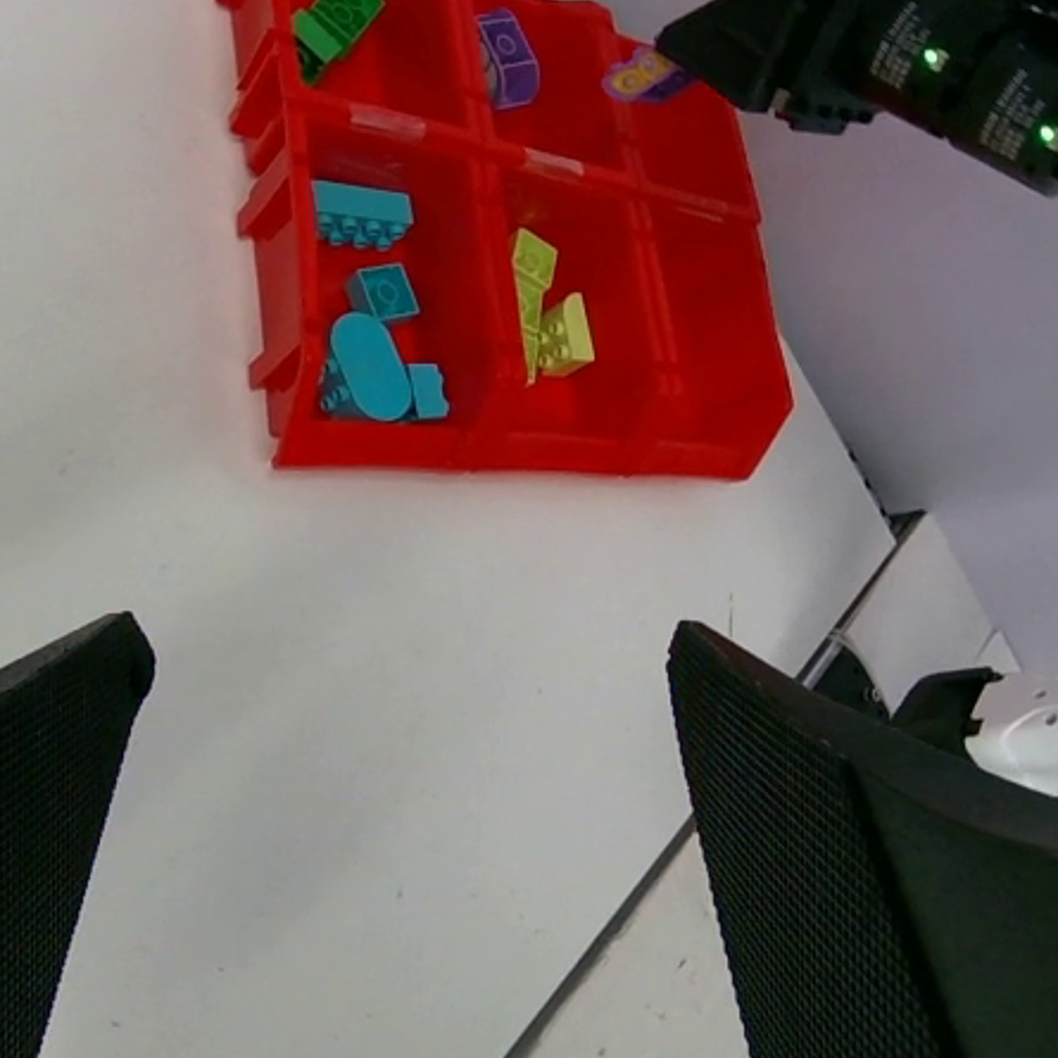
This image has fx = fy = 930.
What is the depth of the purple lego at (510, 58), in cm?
54.6
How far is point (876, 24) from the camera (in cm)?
38.0
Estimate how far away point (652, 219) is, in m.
0.619
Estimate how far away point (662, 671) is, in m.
0.620
